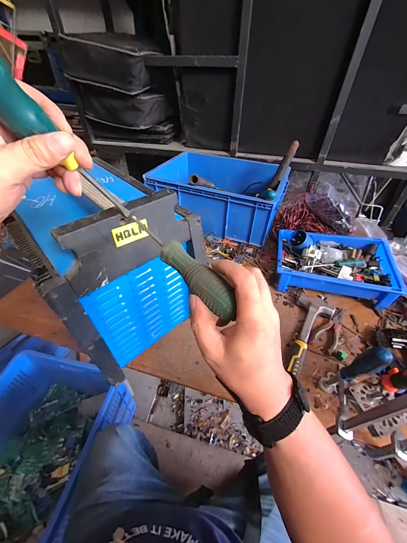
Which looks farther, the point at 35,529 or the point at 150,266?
the point at 35,529

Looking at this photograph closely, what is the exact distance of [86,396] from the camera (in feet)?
3.193

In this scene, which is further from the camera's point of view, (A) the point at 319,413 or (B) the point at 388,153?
(B) the point at 388,153

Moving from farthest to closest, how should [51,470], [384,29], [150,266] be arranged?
[51,470]
[384,29]
[150,266]

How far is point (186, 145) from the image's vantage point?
101.5 centimetres

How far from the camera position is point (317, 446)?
0.206 meters

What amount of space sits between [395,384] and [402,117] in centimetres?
92.1

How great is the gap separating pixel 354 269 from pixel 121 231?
62.0 centimetres

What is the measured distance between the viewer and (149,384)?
1091 mm

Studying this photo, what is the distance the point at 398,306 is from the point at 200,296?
65.5 centimetres

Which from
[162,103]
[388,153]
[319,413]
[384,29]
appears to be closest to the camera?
[319,413]

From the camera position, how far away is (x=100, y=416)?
0.718 m

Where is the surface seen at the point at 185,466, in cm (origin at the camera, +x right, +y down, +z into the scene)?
(-7.1, 77.5, 88.3)

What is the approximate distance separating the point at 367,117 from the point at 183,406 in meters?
1.374

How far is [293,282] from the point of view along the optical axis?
629 millimetres

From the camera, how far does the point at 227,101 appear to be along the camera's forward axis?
86.1 centimetres

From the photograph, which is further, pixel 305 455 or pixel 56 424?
pixel 56 424

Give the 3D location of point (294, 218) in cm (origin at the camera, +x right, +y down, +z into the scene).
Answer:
(30.0, -17.6, 73.7)

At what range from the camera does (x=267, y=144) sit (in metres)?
0.950

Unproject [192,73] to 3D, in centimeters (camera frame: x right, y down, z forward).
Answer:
(-4.2, -73.5, 82.7)

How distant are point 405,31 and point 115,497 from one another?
1.411m

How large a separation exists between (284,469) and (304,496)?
0.025 metres

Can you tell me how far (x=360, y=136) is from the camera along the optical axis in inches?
32.53
